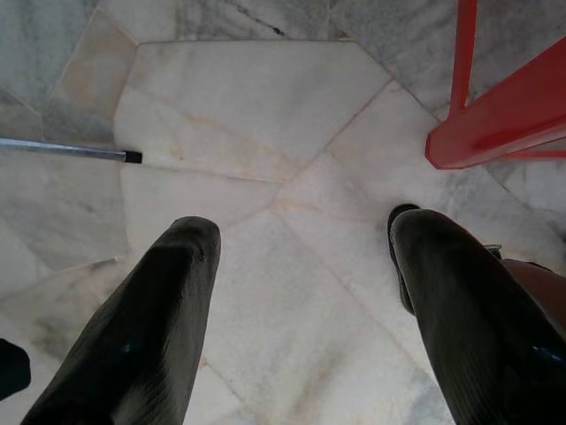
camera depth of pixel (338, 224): 65 centimeters
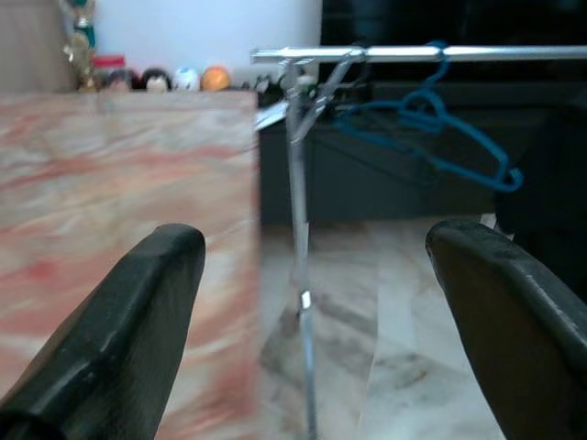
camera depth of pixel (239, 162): 42 centimeters
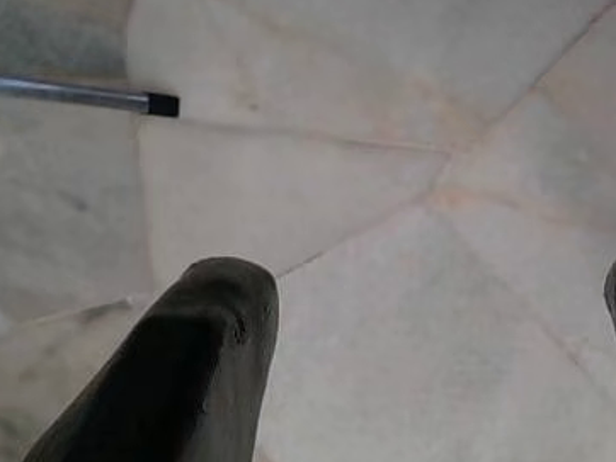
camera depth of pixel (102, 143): 77 centimeters
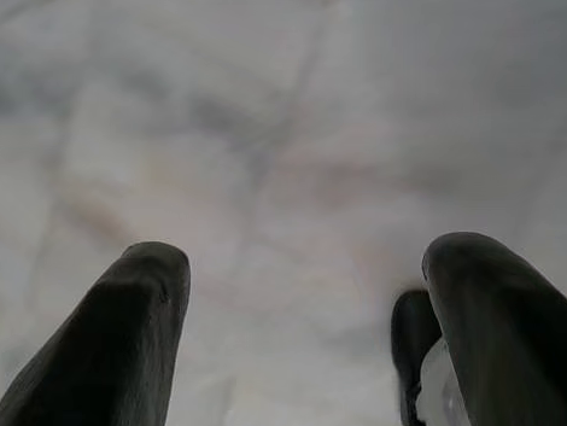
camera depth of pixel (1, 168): 81 centimeters
